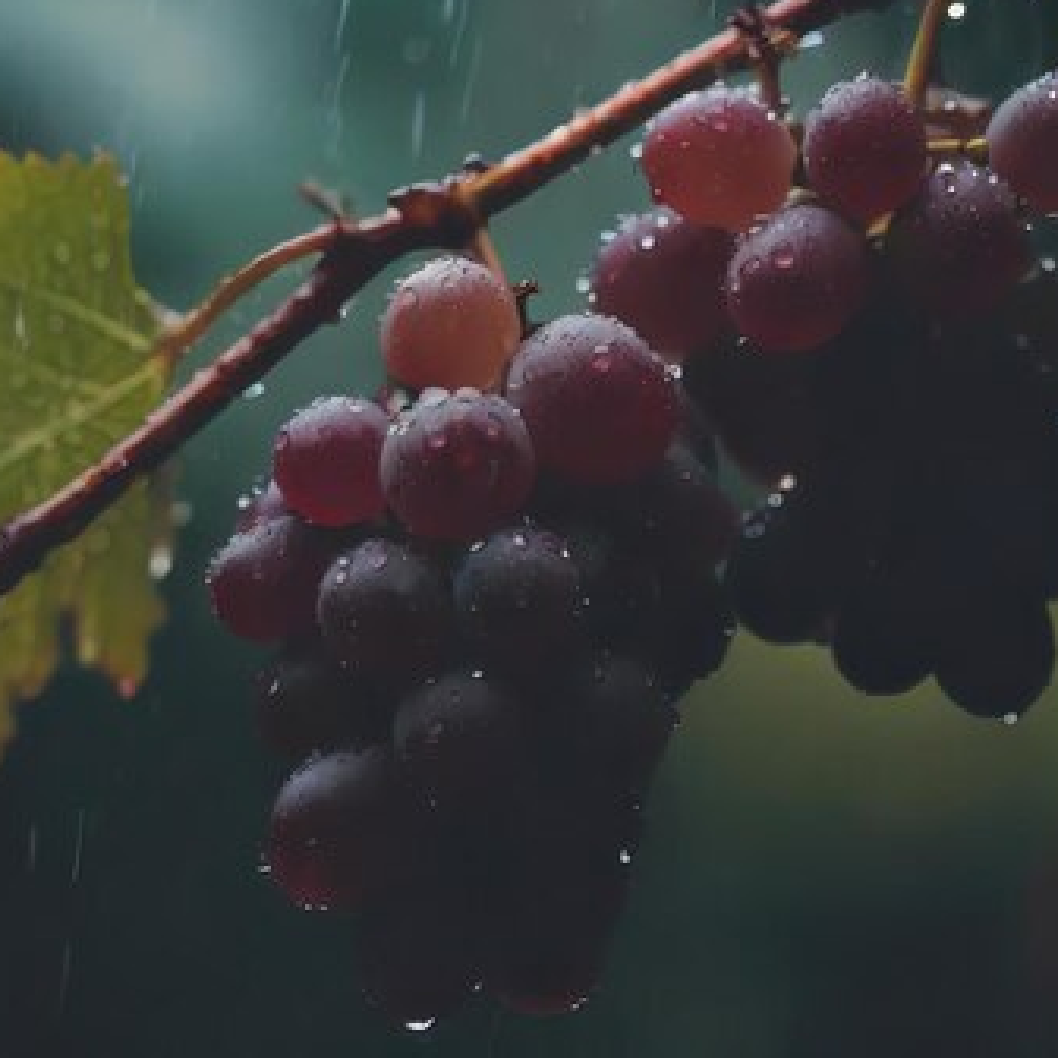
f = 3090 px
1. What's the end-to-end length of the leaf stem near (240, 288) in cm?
3.1
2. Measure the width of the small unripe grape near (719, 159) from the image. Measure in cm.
1.8
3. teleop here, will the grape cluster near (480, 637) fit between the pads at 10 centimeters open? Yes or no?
Yes.
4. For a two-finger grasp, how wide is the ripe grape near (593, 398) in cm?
2.1
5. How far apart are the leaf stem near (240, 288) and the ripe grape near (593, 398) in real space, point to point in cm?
6.6
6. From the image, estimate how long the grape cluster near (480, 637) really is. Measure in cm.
8.7
